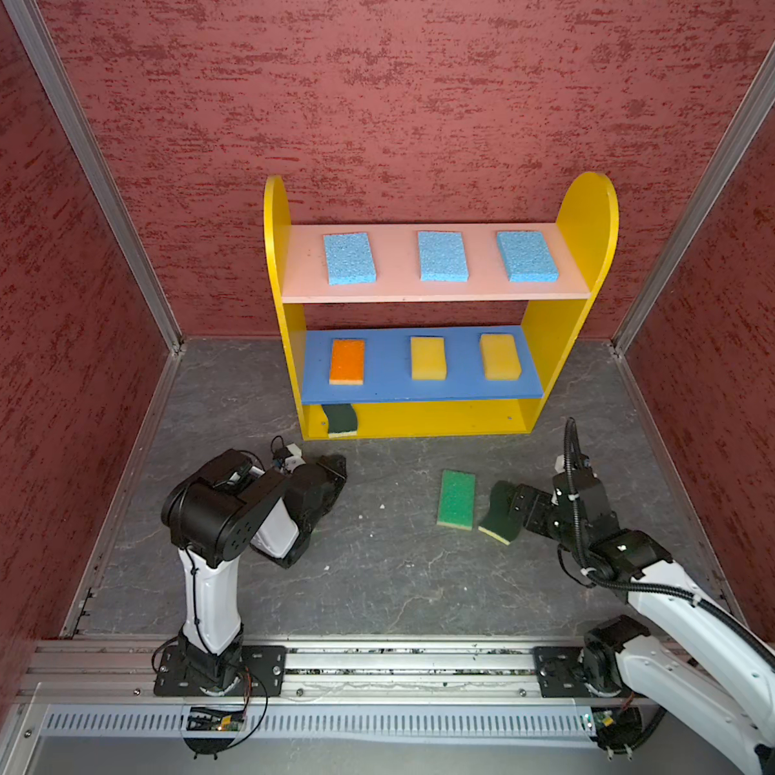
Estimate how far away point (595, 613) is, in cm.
82.4
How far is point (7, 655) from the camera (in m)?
0.723
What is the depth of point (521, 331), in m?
1.052
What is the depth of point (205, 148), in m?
0.888
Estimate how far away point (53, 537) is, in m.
0.819
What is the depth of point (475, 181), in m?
0.924
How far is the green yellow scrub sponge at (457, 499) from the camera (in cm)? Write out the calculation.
Physical size ≈ 11.6 cm
Edges: (454, 527), (460, 471)
Size in pixels = √((460 - 454)² + (527 - 471)²) = 56 px
Focal length ≈ 470 px
Distance = focal length · physical size / size in pixels = 470 · 11.6 / 56 = 97.4 cm
